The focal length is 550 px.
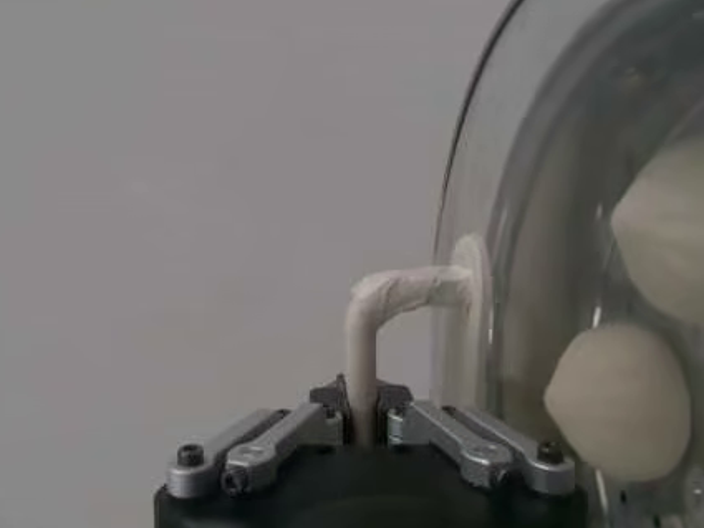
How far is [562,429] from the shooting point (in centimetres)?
26.9

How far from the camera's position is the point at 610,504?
0.988ft

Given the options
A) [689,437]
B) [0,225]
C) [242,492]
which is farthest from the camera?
[0,225]

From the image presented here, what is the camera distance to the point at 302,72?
50.1 centimetres

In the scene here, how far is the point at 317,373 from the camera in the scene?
1.648 ft

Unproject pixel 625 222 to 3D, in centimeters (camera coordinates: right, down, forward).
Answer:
(12.2, -1.8, 24.9)

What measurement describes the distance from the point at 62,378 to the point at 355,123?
0.351 m

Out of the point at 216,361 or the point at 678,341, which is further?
the point at 216,361

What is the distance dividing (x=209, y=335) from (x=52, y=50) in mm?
291

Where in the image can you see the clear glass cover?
(497, 191)

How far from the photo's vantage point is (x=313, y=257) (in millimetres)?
501

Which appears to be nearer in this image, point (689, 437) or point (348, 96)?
point (689, 437)

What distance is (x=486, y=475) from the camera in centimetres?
15.0

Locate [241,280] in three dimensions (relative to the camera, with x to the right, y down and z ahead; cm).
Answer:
(-10.2, 1.5, 49.4)

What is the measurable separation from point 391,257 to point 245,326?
0.486ft

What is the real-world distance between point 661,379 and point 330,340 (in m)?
0.305

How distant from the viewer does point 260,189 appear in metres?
0.497

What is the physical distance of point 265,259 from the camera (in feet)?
1.630
